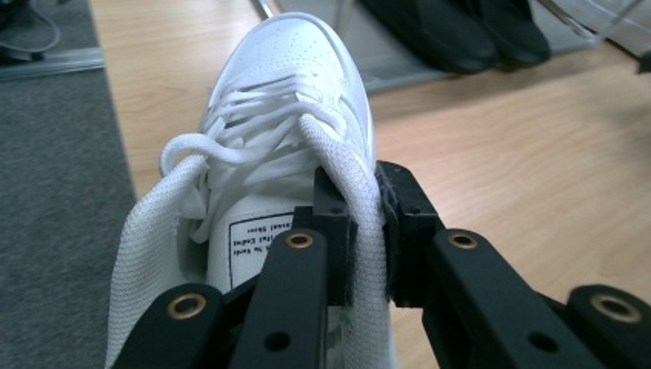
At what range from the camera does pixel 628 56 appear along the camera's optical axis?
0.511 metres

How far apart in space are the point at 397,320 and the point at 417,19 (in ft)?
0.984

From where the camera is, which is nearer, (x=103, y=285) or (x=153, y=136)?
(x=153, y=136)

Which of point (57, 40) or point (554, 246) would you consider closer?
point (554, 246)

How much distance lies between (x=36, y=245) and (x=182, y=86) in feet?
2.562

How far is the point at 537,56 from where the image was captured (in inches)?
14.77

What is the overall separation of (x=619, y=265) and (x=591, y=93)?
0.253 m

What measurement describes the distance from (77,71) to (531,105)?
125.8 cm

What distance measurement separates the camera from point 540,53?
378mm

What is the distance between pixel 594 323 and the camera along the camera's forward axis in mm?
55

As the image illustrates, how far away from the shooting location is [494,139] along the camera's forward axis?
339 millimetres

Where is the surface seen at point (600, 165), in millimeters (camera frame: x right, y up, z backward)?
(298, 21, -357)

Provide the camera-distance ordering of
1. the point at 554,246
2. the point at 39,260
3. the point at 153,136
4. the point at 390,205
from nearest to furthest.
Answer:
the point at 390,205, the point at 153,136, the point at 554,246, the point at 39,260

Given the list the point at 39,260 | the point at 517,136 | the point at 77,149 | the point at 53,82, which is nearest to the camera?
the point at 517,136

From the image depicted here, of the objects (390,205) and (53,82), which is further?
(53,82)

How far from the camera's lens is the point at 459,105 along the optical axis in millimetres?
354

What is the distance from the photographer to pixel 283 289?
0.061 m

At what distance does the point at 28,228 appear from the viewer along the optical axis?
31.29 inches

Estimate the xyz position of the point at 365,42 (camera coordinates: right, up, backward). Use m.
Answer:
(0.044, 0.156, -0.365)

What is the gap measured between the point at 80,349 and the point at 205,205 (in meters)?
0.800

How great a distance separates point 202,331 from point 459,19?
1.371 feet

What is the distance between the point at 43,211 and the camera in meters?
0.821

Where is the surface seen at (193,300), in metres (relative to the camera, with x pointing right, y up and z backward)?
(-0.024, -0.021, -0.061)
